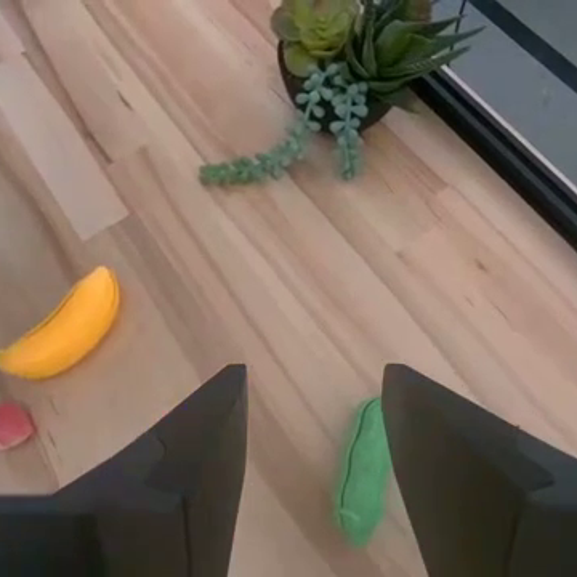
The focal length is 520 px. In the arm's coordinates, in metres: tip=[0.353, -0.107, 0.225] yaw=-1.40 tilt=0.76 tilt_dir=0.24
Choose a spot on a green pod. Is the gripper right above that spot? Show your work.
Green pod: at (361, 472)
Where the gripper would land: (315, 466)
Offset right in the picture ≈ 0.027 m
Offset up in the picture ≈ -0.006 m
Picture right, in the arm's axes = (cos(yaw), sin(yaw)) = (cos(-1.40), sin(-1.40)) = (0.170, -0.985)
Picture up, in the arm's axes = (-sin(yaw), cos(yaw)) = (0.985, 0.170)
Move = offset right × picture right + offset up × picture up = 0.027 × (0.170, -0.985) + (-0.006) × (0.985, 0.170) = (-0.001, -0.028) m
Target = tip + move = (0.353, -0.107) + (-0.001, -0.028) = (0.352, -0.135) m
Length of the move = √((-0.001)² + (-0.028)²) = 0.028 m
Lined up (within 0.02 m)? 0.028 ≥ 0.02, so no
